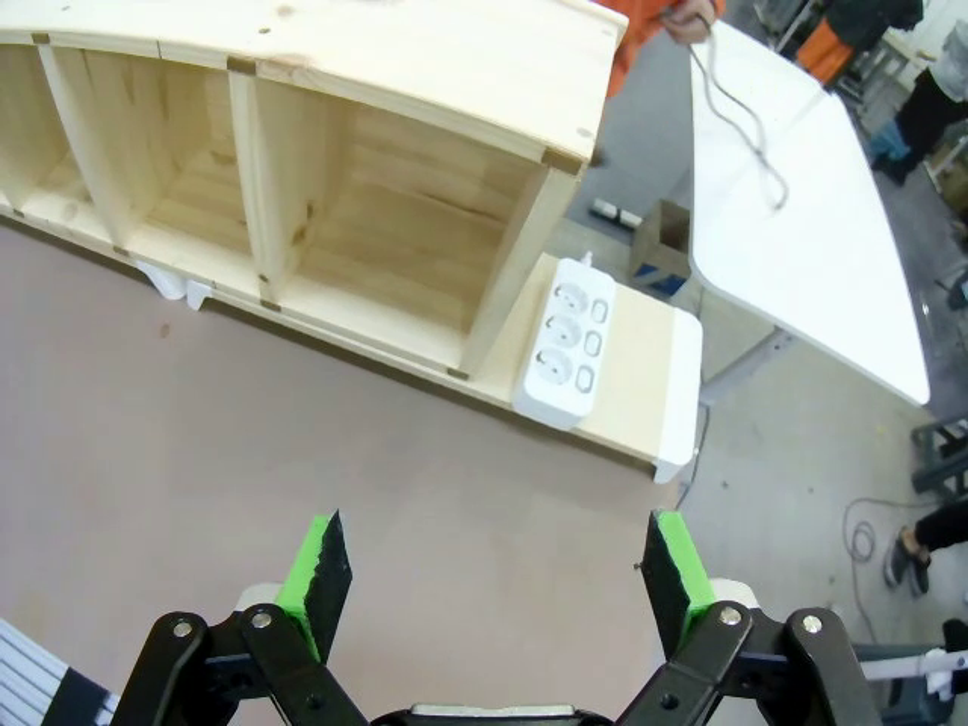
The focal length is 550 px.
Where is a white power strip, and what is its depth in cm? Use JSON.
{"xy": [564, 335], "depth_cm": 52.1}
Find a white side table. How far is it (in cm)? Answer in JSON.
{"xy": [817, 257], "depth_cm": 87.7}
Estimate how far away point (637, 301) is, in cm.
62.0
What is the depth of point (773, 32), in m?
3.58
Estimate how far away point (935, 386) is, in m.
2.30
